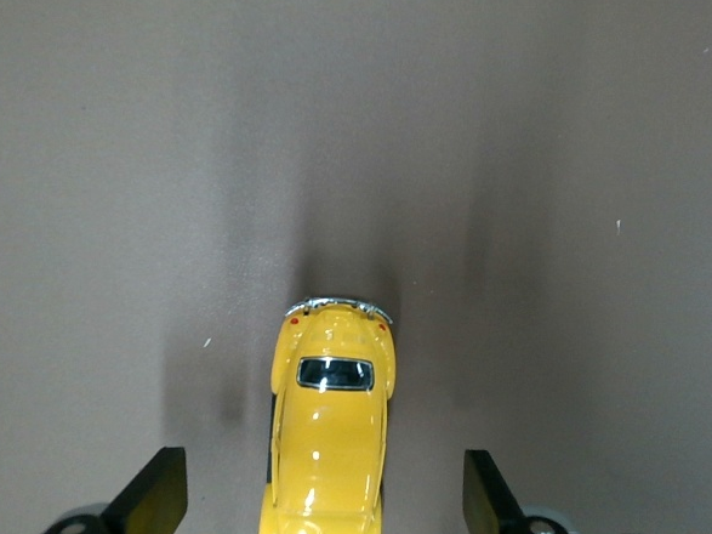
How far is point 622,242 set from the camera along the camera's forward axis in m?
0.19

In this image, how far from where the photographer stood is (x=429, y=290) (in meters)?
0.19

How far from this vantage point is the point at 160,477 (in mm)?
129

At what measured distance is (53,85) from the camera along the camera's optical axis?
0.578 ft

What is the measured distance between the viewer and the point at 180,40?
178mm

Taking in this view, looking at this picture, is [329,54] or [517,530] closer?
[517,530]

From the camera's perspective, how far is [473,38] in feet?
0.61

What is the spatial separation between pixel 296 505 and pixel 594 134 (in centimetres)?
17.9

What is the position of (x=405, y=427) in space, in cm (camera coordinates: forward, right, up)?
(19.2, 2.0, -6.6)

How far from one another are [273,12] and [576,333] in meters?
0.17

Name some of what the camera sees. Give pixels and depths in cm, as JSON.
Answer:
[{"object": "yellow beetle car", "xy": [328, 438], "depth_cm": 14.9}]

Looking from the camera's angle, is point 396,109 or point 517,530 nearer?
point 517,530

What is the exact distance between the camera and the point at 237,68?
0.590 feet

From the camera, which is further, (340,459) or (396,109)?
(396,109)

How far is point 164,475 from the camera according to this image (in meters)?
0.13

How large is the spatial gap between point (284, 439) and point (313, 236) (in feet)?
0.25

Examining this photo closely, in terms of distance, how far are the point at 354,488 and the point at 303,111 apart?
0.14 meters

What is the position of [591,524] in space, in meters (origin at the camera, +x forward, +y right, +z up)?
(0.200, 0.103, -0.113)
